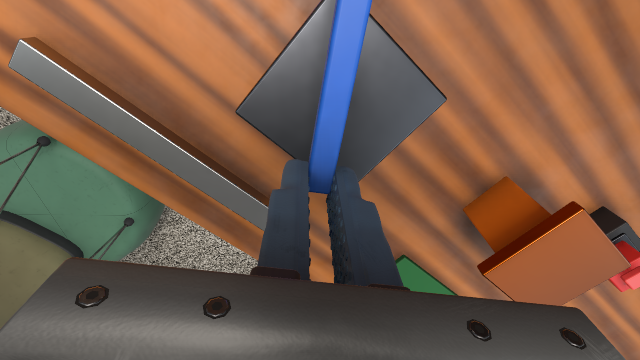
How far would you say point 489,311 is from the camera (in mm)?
67

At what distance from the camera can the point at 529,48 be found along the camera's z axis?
287mm

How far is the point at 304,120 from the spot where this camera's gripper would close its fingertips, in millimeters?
63

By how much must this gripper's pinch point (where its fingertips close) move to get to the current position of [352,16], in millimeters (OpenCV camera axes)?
(13, -58, -43)

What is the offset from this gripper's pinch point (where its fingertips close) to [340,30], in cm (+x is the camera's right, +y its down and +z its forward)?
(0.8, -5.4, -4.1)

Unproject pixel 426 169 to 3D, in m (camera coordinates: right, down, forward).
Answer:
(0.116, -0.011, 0.345)

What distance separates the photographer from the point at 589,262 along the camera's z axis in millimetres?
278

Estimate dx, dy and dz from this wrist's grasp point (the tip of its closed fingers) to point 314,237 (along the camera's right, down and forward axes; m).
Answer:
(-0.006, 0.070, 0.233)

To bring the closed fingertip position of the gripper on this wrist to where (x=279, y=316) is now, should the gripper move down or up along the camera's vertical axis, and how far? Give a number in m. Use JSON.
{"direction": "down", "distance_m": 0.024}

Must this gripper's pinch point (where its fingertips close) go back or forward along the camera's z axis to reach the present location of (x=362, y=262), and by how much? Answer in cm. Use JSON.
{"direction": "back", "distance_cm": 6.0}

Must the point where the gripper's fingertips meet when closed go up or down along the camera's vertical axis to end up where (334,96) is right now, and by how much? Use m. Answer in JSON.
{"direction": "up", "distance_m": 0.033}

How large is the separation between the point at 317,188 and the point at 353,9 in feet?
0.238

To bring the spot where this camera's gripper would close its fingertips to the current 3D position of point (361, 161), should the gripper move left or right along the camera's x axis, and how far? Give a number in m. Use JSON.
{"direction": "right", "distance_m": 0.030}

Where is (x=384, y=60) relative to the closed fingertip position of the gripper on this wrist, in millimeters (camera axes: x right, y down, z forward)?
(39, -71, 33)

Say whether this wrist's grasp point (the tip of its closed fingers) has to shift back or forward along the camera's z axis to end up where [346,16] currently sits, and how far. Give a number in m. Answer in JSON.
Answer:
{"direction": "back", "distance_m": 0.043}

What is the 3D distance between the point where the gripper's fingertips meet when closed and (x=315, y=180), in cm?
1.2

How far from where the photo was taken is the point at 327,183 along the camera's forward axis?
14.2 cm

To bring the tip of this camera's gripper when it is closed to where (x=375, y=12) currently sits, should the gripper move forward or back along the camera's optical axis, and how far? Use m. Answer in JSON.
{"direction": "forward", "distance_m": 0.117}
